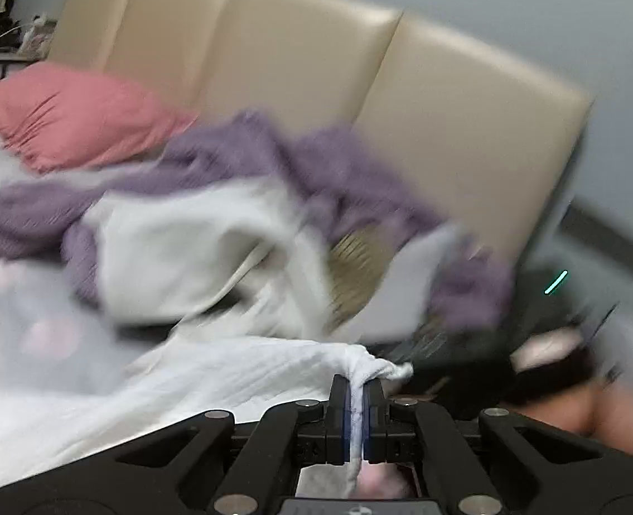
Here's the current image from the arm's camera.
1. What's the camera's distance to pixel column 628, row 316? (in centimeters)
75.5cm
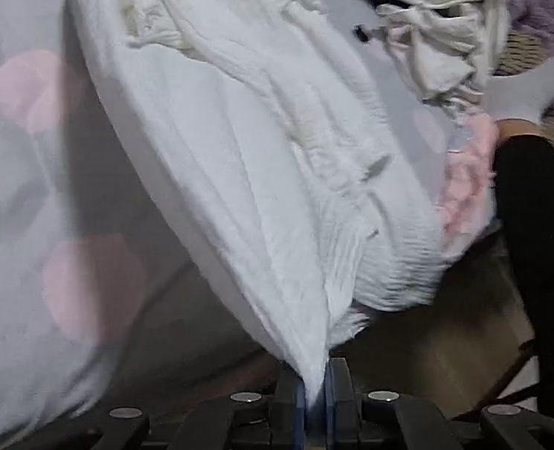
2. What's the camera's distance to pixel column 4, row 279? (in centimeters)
26.2cm
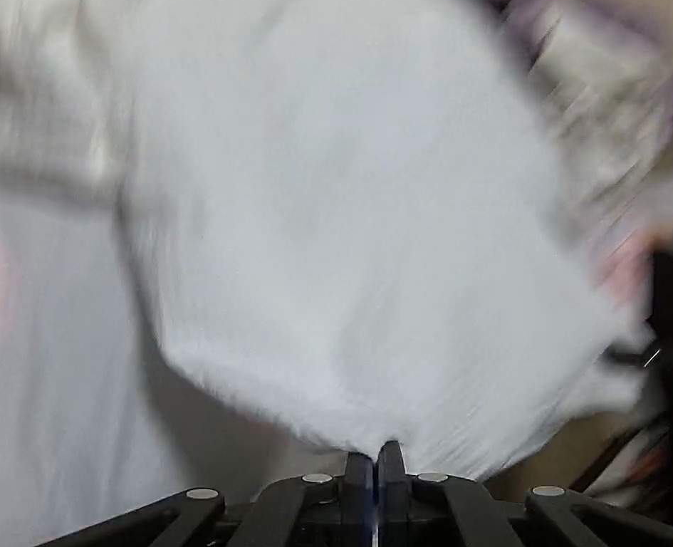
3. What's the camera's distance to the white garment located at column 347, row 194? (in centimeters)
31.7cm
